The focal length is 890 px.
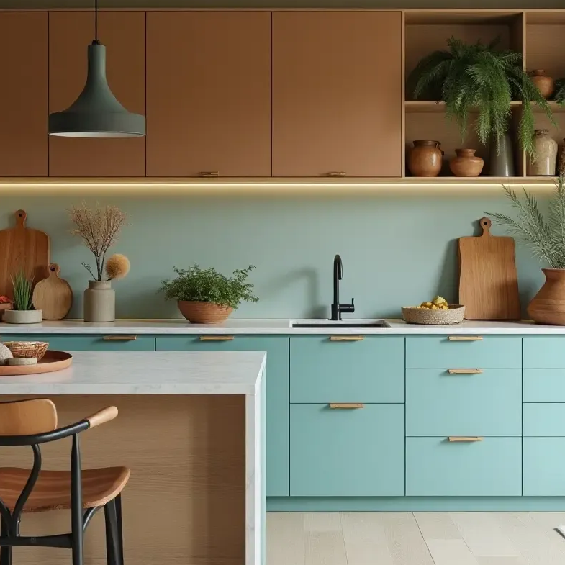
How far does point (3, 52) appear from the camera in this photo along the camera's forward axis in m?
4.53

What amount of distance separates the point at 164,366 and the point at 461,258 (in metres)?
2.30

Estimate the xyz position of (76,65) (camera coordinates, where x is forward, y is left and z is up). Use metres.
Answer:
(4.52, 1.05, 1.11)

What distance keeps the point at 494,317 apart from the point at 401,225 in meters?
0.70

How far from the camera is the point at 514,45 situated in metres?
4.67

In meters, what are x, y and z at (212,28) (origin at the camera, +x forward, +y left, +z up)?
(4.51, 0.36, 1.29)

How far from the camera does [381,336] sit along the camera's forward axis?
14.2 ft

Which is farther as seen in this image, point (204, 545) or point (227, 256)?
point (227, 256)

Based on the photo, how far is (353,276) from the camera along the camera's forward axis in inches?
192

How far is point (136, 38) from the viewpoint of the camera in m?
4.51

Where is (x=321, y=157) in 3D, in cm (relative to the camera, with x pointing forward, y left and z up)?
(452, -20, 64)

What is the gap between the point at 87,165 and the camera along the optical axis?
14.9ft

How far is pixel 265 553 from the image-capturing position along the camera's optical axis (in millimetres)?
3488

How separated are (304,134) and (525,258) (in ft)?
4.61

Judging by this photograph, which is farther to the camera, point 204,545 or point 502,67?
point 502,67

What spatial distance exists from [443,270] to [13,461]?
2665 millimetres

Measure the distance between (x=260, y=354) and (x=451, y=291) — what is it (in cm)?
178

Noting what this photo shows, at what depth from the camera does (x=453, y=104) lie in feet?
14.3

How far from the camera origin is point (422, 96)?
479cm

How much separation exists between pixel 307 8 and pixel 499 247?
1.63m

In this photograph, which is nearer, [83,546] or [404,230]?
[83,546]
